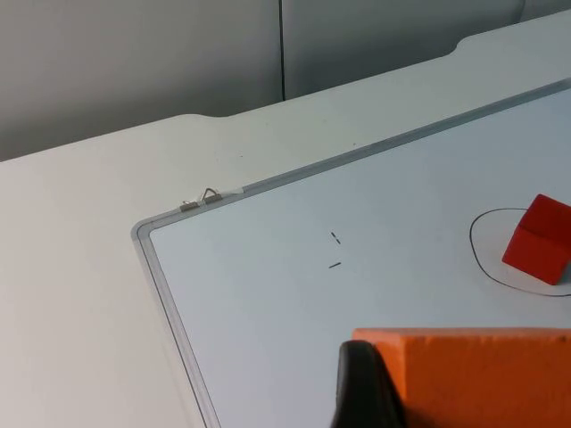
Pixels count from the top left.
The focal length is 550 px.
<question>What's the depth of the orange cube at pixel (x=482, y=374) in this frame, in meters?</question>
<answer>0.102 meters</answer>
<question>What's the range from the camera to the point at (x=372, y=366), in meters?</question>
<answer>0.101 meters</answer>
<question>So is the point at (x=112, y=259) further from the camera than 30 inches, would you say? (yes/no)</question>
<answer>no</answer>
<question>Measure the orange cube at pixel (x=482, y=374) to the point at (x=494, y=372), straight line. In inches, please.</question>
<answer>0.1 inches</answer>
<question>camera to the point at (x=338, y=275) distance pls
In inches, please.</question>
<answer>20.1 inches</answer>
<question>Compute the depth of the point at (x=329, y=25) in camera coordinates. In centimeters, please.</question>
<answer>74.1 centimeters</answer>
